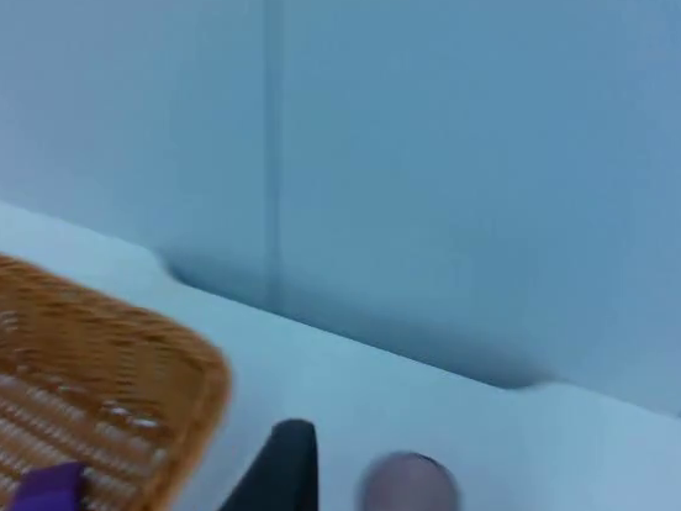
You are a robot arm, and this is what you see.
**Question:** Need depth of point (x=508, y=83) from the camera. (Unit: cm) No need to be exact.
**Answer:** 50 centimetres

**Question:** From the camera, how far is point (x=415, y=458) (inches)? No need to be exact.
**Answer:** 21 inches

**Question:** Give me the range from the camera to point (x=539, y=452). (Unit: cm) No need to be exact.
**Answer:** 64 centimetres

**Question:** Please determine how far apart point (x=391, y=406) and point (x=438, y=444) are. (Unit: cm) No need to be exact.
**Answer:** 5 centimetres

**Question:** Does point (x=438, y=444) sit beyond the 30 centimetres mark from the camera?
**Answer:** yes

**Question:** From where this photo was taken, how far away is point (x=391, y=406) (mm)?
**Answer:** 670 millimetres

